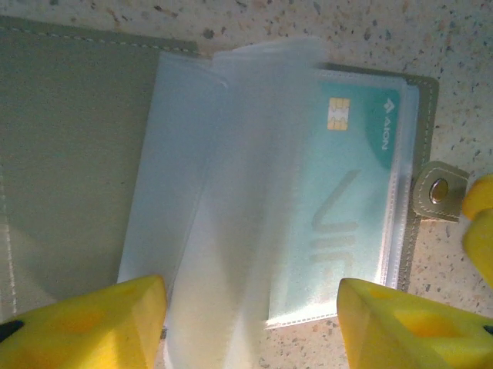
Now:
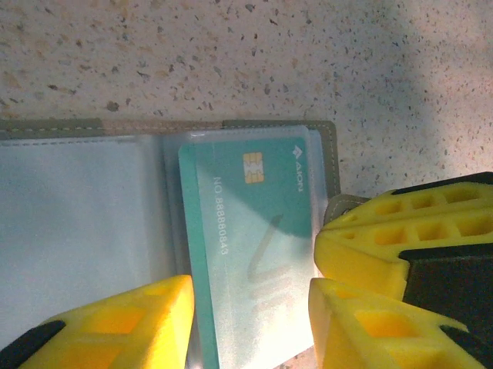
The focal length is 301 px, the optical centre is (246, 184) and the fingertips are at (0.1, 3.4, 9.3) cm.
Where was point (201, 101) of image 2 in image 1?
[295, 38]
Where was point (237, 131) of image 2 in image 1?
[328, 73]
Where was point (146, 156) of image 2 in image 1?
[229, 87]
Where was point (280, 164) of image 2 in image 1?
[367, 115]
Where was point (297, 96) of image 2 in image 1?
[400, 46]
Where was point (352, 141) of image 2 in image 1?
[455, 106]
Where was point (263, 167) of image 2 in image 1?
[349, 116]
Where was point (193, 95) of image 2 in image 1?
[288, 32]
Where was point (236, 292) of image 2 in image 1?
[297, 237]
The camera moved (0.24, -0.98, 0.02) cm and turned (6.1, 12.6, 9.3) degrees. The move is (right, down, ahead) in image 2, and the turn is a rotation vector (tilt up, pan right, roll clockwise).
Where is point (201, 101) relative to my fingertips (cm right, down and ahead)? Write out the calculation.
Same point in image 1: (295, 38)
Lens distortion: small
Without the rotation = (295, 38) rotated by (-6.1, -12.6, -9.3) degrees = (207, 76)
Parallax in y = 76 - 101 = -25 px
Pixels from centre = 76 - 184 = -108 px
Depth = (focal length * move down - pixels from centre * move ahead) / parallax = (301 * (-0.98) - (-108) * 0.02) / (-25) = (-294.98 - (-2.16)) / (-25) = -292.82 / (-25) = 11.7 cm
Right of the camera = (x - centre x) * depth / focal length = (201 - 246) * 11.7 / 301 = -1.7 cm
Down from the camera = (y - centre y) * depth / focal length = (101 - 184) * 11.7 / 301 = -3.2 cm
From the fingertips = (right, down, depth) - fingertips = (-1.7, -3.2, 11.7) - (0.1, 3.4, 9.3) = (-1.8, -6.6, 2.4) cm
Would the fingertips close on that exact spot? no
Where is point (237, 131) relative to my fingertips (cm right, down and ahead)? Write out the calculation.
Same point in image 1: (328, 73)
Lens distortion: small
Without the rotation = (328, 73) rotated by (-6.1, -12.6, -9.3) degrees = (243, 105)
Parallax in y = 105 - 131 = -26 px
Pixels from centre = 105 - 184 = -79 px
Depth = (focal length * move down - pixels from centre * move ahead) / parallax = (301 * (-0.98) - (-79) * 0.02) / (-26) = (-294.98 - (-1.58)) / (-26) = -293.4 / (-26) = 11.3 cm
Right of the camera = (x - centre x) * depth / focal length = (237 - 246) * 11.3 / 301 = -0.3 cm
Down from the camera = (y - centre y) * depth / focal length = (131 - 184) * 11.3 / 301 = -2.0 cm
From the fingertips = (right, down, depth) - fingertips = (-0.3, -2.0, 11.3) - (0.1, 3.4, 9.3) = (-0.4, -5.4, 2.0) cm
Would the fingertips close on that exact spot? no
